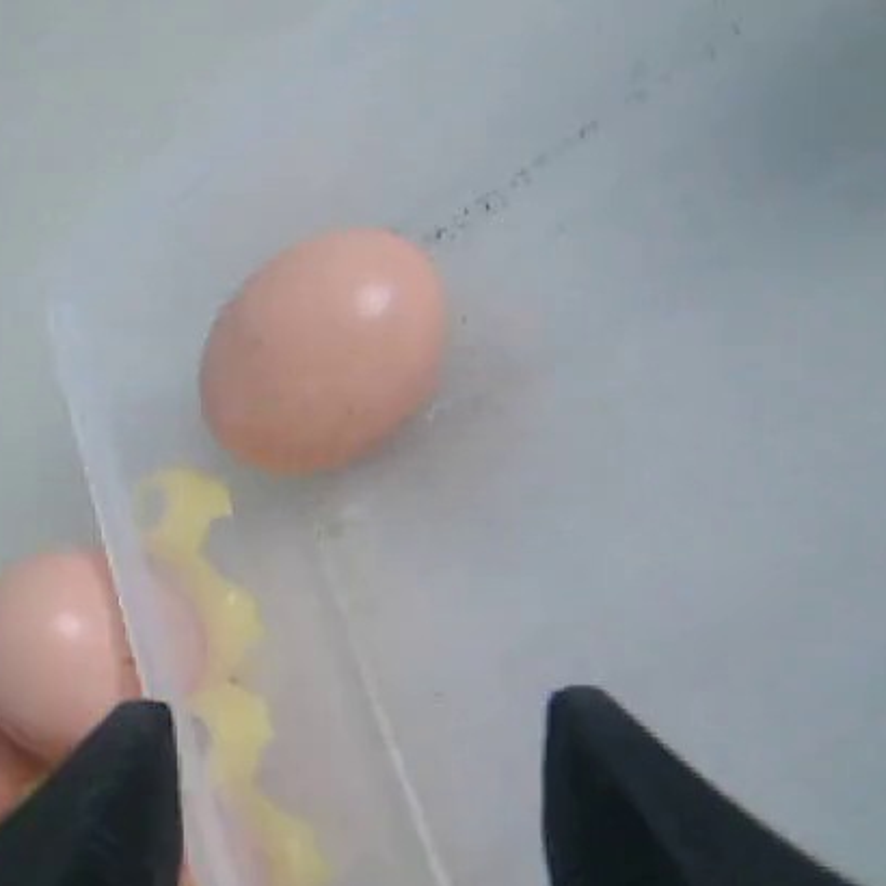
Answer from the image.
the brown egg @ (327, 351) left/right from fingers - left by 0.004 m
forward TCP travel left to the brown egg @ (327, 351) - 0.090 m
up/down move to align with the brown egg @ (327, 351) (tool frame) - up by 0.027 m
